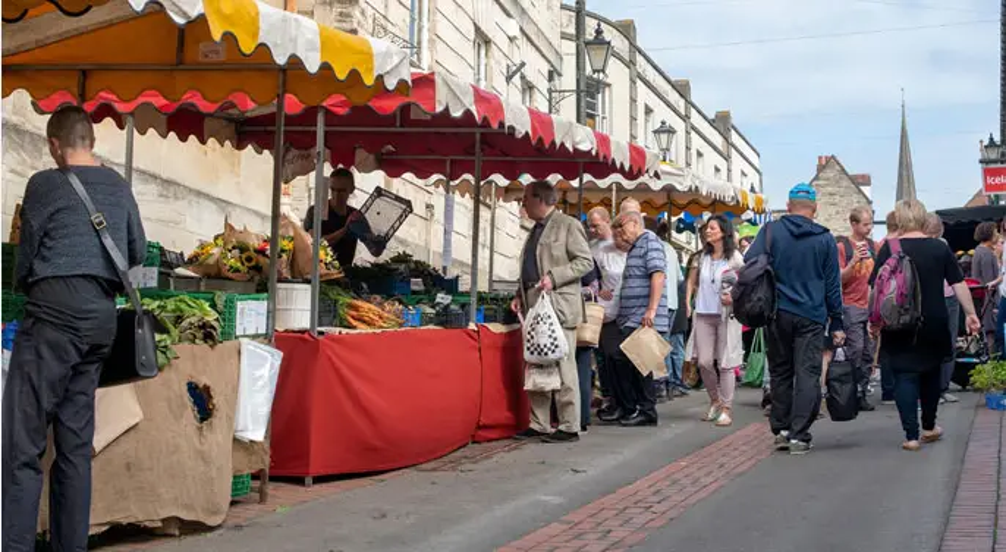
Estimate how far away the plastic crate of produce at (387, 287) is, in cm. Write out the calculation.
Edge pixels: (368, 287), (411, 285)
Physical size ≈ 33.7 cm
Apparent size = √((411 - 368)² + (287 - 285)²) = 43 px
Focal length ≈ 1430 px
Distance = focal length · physical size / apparent size = 1430 · 33.7 / 43 = 1120.7 cm
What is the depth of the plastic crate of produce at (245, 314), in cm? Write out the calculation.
Edge pixels: (218, 311), (267, 311)
Physical size ≈ 26.4 cm
Apparent size = 267 - 218 = 49 px
Distance = focal length · physical size / apparent size = 1430 · 26.4 / 49 = 770.4 cm
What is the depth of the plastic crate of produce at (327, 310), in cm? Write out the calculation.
Edge pixels: (327, 297), (327, 326)
Physical size ≈ 18.3 cm
Apparent size = 326 - 297 = 29 px
Distance = focal length · physical size / apparent size = 1430 · 18.3 / 29 = 902.4 cm
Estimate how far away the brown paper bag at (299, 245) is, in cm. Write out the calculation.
Edge pixels: (290, 216), (306, 278)
Physical size ≈ 40.1 cm
Apparent size = √((306 - 290)² + (278 - 216)²) = 64 px
Distance = focal length · physical size / apparent size = 1430 · 40.1 / 64 = 896.0 cm
